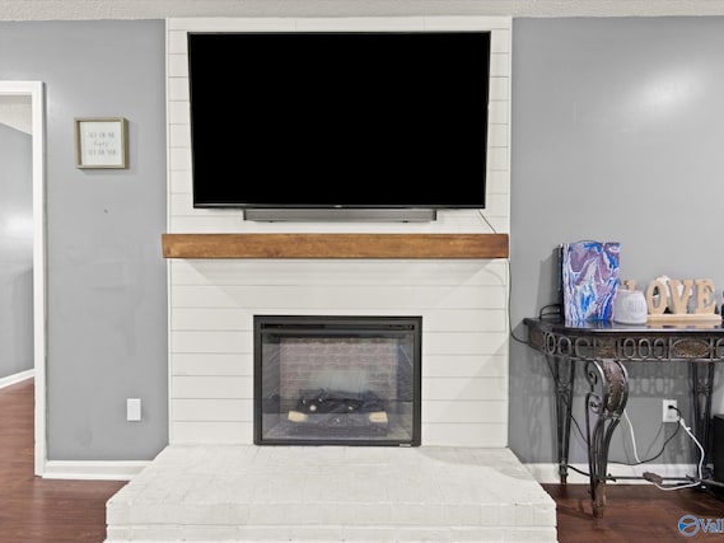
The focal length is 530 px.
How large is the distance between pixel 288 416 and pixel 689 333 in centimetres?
185

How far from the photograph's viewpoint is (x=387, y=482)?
7.25 ft

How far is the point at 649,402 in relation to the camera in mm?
2669

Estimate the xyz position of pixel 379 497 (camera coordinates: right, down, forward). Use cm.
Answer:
(7, 90, 209)

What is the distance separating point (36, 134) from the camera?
8.56ft

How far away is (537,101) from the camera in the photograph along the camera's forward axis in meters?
2.63

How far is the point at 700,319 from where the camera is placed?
8.11 feet

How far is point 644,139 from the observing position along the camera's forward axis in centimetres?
263

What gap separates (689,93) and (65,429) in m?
3.53

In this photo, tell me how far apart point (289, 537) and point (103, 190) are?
1.86 m

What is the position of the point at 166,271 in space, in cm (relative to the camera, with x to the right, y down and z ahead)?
(-99, 0, 263)

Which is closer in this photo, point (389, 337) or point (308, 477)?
point (308, 477)

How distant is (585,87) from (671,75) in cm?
42

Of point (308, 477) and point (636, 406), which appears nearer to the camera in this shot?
point (308, 477)

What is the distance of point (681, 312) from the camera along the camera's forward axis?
251 centimetres

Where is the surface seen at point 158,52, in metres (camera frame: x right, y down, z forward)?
(-1.02, -1.09, 2.60)

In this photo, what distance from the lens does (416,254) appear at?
240 cm

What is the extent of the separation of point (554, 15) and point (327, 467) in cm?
240

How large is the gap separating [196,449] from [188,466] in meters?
0.20

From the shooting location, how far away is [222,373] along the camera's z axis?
2.63 m
